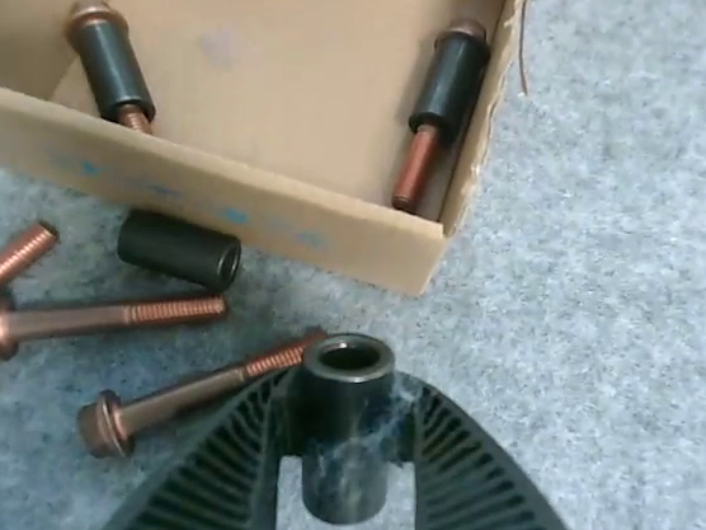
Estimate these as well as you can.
[request] Is the spot at pixel (x=252, y=150) more in the foreground than the glossy black cylindrical sleeve at (x=342, y=441)?
[reply] No.
[request] How far away does the matte black loose sleeve at (x=180, y=251) sit from the point where this was shot? Give it in cm. Digits only.
[reply] 18
[request] Measure the matte black loose sleeve at (x=180, y=251) to the glossy black cylindrical sleeve at (x=342, y=441), straight line. Give it in cm. Digits only.
[reply] 10
[request] Which object has the greater depth, the open brown cardboard box at (x=239, y=203) or the spot at pixel (x=17, y=48)?
[reply] spot at pixel (x=17, y=48)
[request] Please give distance of the spot at pixel (x=252, y=150) from the open brown cardboard box at (x=239, y=203). Give it in cm. Digits only.
[reply] 5
[request] Which is the more distant of the spot at pixel (x=681, y=116) and the spot at pixel (x=296, y=228)?
[reply] spot at pixel (x=681, y=116)
[request] Checking: how far is the spot at pixel (x=196, y=97) from my camera right now? Give it in cm. Digits only.
[reply] 22
